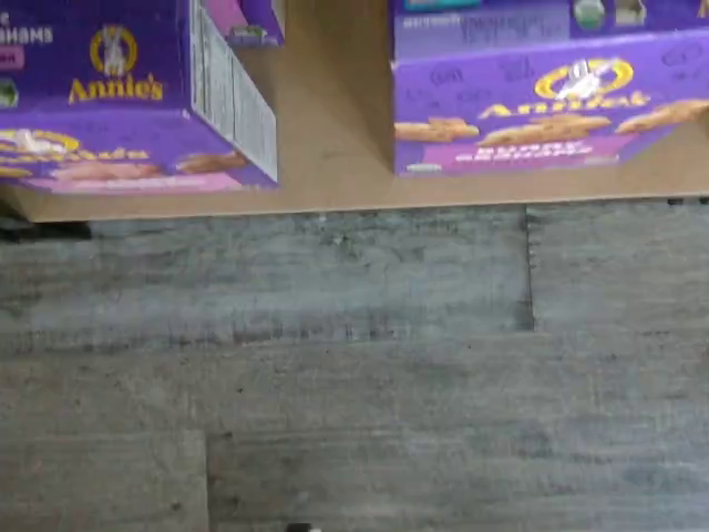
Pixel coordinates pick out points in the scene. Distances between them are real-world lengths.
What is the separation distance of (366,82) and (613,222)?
8.04 inches

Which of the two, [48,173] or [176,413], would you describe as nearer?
[48,173]

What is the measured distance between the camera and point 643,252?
18.83 inches

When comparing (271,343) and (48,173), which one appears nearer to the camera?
(48,173)

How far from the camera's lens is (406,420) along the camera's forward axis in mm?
479

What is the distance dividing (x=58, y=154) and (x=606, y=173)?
0.31 m

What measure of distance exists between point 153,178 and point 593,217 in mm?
305

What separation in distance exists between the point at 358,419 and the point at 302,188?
0.17m

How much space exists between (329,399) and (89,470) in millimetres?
183

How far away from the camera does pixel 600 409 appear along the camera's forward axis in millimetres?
474

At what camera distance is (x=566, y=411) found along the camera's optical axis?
475mm

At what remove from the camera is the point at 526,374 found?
0.48 metres

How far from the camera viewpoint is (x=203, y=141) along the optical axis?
264 mm

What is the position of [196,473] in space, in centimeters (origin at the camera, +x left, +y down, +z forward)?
(12.1, 14.1, 48.5)

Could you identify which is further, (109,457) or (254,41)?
(109,457)

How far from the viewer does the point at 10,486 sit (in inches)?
19.35

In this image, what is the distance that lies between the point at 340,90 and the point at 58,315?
0.27 m

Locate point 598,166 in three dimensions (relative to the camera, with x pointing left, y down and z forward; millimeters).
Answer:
(-145, -68, 413)

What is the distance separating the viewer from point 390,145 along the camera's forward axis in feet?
1.37

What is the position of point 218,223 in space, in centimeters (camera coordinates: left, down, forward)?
(10.7, -4.0, 49.4)

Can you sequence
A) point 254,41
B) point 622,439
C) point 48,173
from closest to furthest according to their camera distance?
point 48,173 < point 254,41 < point 622,439

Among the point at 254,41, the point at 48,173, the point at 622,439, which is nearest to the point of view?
the point at 48,173

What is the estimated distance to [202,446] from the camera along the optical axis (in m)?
0.49
